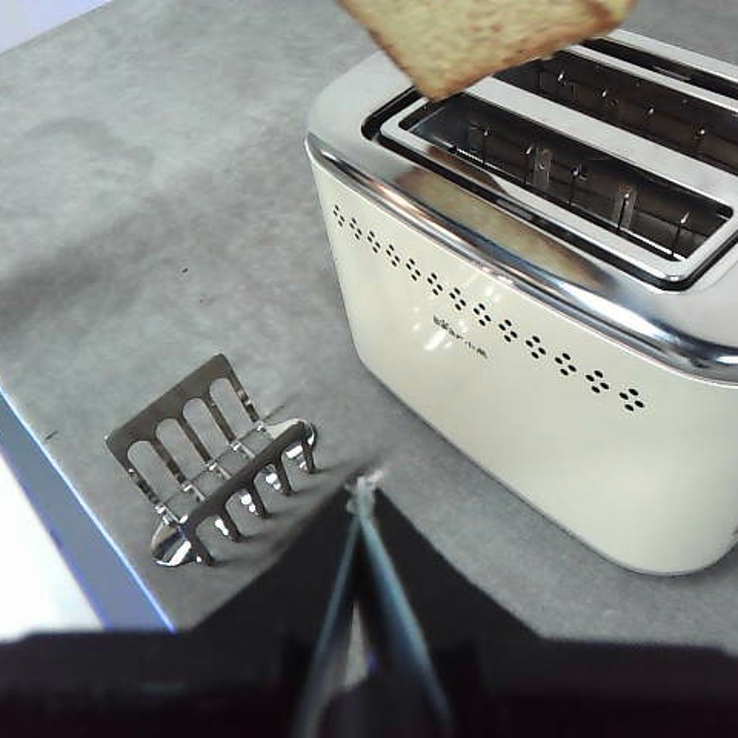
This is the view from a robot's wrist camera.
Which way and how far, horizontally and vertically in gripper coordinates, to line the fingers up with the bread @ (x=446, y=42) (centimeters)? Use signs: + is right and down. (2.5, -8.9)
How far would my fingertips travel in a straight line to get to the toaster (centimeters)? 14.8
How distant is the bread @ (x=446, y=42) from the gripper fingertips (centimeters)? 16.2
